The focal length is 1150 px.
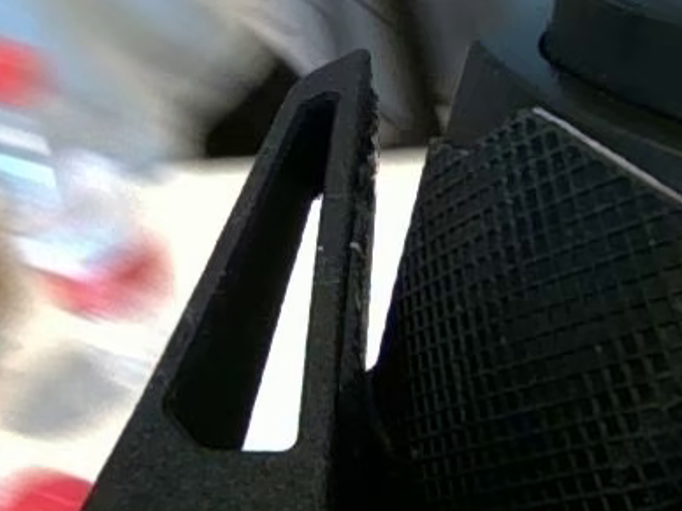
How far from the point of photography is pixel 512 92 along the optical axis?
88mm

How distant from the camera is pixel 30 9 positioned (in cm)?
78.1

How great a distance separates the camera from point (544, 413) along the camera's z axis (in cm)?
8.4

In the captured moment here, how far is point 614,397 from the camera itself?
79mm

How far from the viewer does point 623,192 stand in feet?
0.249

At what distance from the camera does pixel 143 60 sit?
2.694ft

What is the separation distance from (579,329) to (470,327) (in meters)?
0.011

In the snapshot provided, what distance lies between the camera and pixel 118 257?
603 millimetres

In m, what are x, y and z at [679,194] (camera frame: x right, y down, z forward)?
(0.022, -0.004, 0.073)

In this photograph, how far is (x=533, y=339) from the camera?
84 mm

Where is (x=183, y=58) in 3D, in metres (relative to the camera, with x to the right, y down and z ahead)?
(-0.114, -0.144, 0.830)

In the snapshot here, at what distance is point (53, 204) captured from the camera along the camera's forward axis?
1.906 ft

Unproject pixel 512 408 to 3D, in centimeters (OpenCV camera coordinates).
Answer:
(1.3, 1.1, 8.7)

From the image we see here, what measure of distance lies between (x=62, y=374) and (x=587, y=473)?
632mm
